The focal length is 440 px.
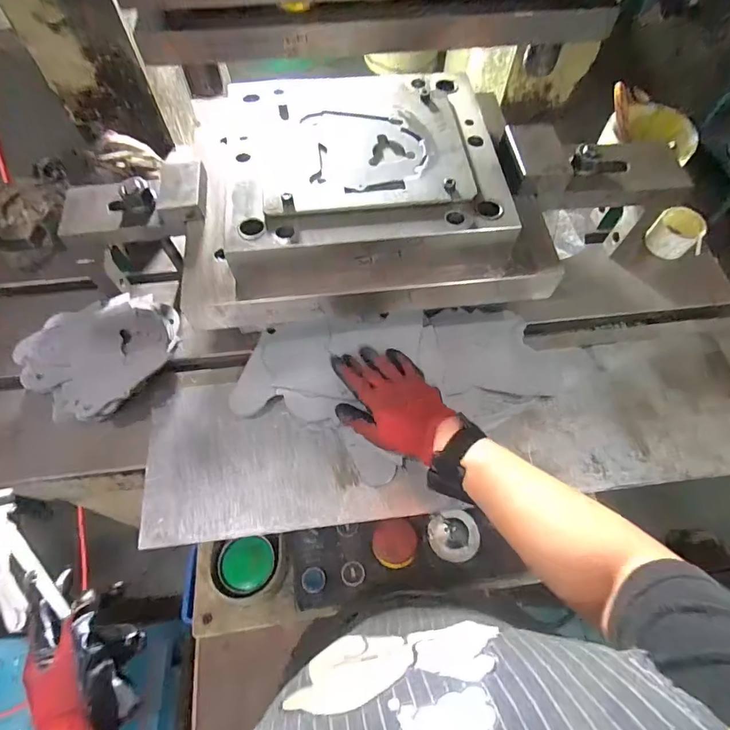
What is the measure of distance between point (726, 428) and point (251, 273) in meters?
0.647

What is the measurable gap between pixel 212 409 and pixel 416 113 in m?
0.455

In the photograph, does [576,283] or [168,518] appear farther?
[576,283]

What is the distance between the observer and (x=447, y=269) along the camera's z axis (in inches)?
19.89

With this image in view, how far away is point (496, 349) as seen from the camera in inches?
23.85

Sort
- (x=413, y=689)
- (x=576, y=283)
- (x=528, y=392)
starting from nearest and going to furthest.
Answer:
(x=413, y=689) < (x=528, y=392) < (x=576, y=283)

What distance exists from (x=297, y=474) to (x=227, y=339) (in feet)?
0.734

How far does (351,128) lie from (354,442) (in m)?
0.389

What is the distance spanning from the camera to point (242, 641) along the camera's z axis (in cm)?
117.5

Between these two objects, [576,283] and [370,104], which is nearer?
[370,104]

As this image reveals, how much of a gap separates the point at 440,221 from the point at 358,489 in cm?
33.0

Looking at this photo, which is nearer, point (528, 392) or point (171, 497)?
point (171, 497)

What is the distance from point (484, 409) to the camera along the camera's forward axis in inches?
22.40

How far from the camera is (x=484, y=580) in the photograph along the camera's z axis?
559 mm

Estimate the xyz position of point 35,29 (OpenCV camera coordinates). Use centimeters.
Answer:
(-48.0, -48.8, 63.5)

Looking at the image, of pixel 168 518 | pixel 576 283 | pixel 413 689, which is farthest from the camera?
pixel 576 283

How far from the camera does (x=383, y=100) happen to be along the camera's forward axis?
560 millimetres

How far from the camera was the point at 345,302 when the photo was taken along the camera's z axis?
0.528 metres

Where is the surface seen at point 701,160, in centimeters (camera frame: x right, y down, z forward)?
(159.6, -97.3, 207.2)

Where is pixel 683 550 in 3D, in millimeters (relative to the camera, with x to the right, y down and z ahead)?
(904, 527, 1239)

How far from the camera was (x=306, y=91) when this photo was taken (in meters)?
0.569

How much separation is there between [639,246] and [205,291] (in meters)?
0.682

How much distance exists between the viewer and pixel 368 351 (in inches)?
21.74
